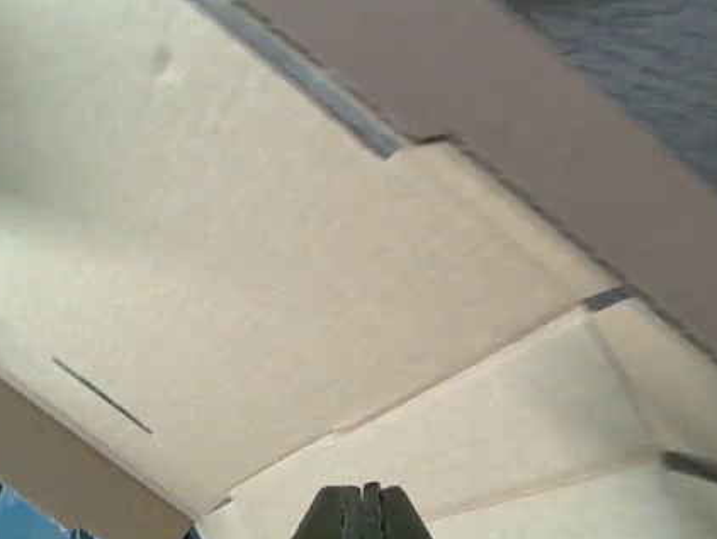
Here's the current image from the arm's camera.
pixel column 269, row 165 observed depth = 5.0 in
pixel column 716, row 50 observed depth = 7.4 in
pixel column 576, row 67 observed depth = 9.0 in
pixel column 440, row 245 observed depth = 4.7 in
pixel column 158, row 279 observed depth = 7.0 in
pixel column 17, row 11 observed depth = 5.2 in
range to pixel column 323, row 414 = 7.3 in
point-to-point distance pixel column 716, row 50–pixel column 17, row 11 = 7.0 in
